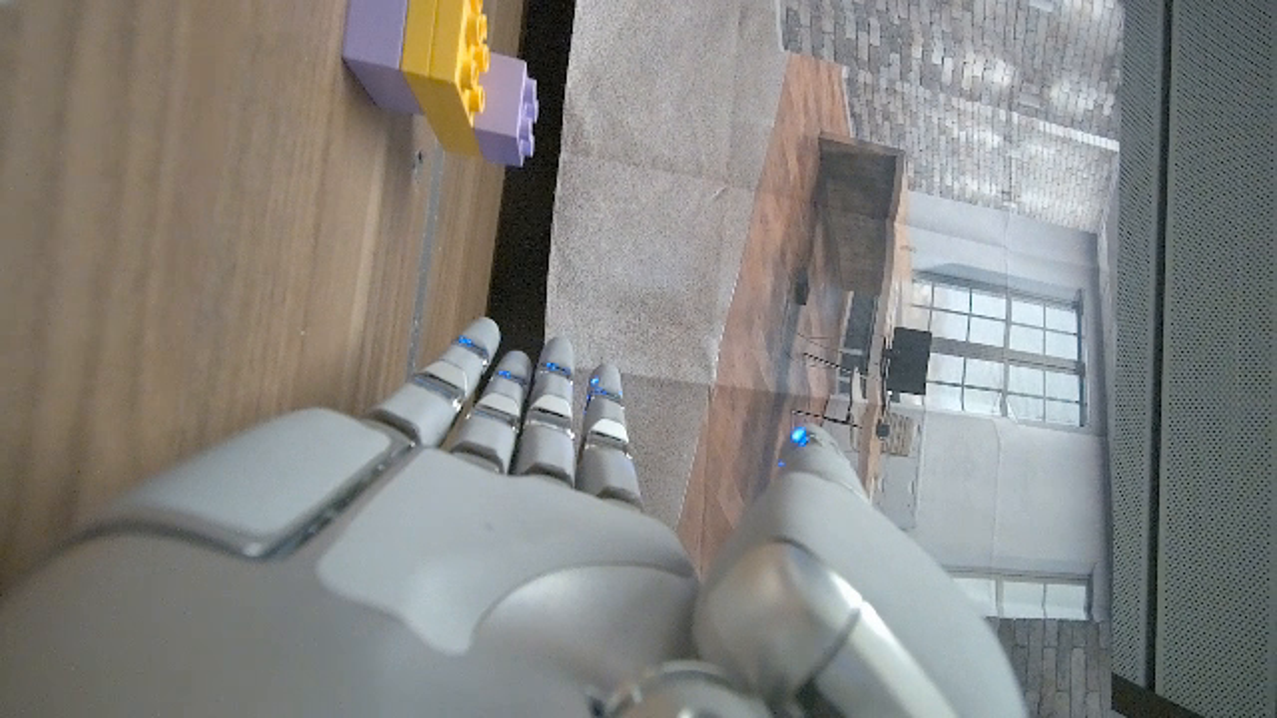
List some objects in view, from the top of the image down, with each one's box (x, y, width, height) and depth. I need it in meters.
1. purple toy brick: [343, 0, 78, 114]; 0.152 m
2. yellow toy brick: [401, 0, 88, 156]; 0.156 m
3. purple toy brick: [475, 54, 64, 114]; 0.192 m

